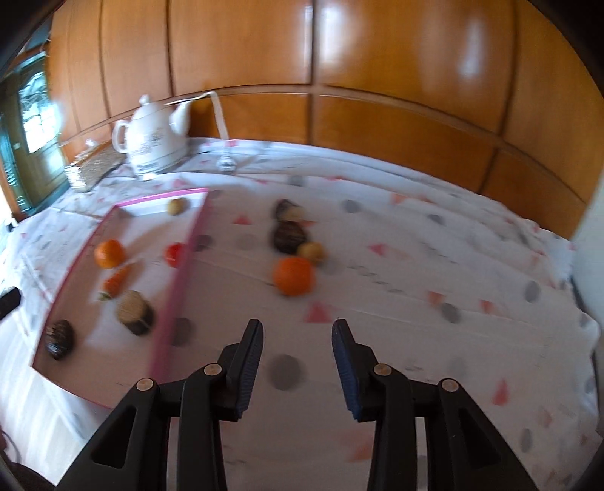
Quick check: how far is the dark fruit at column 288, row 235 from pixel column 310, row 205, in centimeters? 9.5
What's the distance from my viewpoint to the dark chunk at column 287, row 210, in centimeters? 28.0
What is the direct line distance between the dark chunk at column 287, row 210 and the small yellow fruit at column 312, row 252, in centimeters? 7.0
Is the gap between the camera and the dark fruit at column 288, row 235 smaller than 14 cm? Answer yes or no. No.
